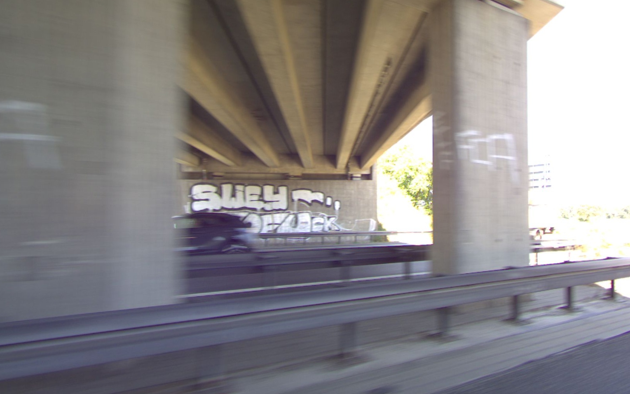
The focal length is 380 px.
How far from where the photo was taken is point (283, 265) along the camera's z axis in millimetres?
6172

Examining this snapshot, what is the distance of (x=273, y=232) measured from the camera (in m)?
13.5

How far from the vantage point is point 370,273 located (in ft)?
30.2

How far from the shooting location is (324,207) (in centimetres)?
2910

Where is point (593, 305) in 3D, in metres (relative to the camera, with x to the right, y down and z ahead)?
(4.24, 1.58, 5.62)

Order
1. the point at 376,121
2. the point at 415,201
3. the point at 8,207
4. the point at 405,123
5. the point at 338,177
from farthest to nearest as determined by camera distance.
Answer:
the point at 415,201, the point at 338,177, the point at 376,121, the point at 405,123, the point at 8,207

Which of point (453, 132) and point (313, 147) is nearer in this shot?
point (453, 132)

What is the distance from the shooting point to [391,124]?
1816 centimetres

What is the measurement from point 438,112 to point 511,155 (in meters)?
1.54

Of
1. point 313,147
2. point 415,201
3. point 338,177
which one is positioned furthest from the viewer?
point 415,201

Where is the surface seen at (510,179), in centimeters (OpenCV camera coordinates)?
(312, -27, 596)

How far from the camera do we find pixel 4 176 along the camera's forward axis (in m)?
2.96

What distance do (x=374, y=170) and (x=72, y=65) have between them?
29.0 m

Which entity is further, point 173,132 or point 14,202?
point 173,132

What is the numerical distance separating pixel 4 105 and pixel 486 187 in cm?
559

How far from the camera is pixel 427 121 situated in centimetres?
572

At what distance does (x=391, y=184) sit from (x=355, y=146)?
13848mm

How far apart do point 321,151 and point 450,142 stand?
24.0m

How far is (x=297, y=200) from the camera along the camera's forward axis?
2800cm

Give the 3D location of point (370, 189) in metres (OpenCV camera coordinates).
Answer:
(4.62, -0.54, 31.22)

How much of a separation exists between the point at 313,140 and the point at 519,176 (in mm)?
19194

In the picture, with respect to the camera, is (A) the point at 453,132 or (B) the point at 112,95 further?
(A) the point at 453,132

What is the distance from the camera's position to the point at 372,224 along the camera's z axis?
31.1 meters
